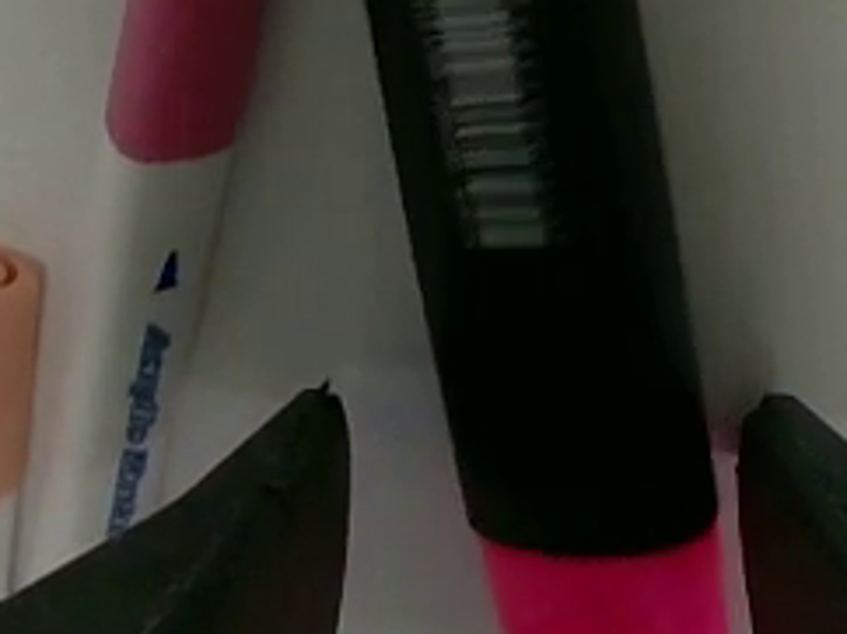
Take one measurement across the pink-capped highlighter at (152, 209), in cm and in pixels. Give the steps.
Actual span: about 1.2 cm
Edge pixels: (97, 198), (214, 223)
Span in the image = sqrt((214 - 97)^2 + (223 - 198)^2) = 120 px
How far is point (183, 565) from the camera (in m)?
0.096
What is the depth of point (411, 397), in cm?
15.2
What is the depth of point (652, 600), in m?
0.139
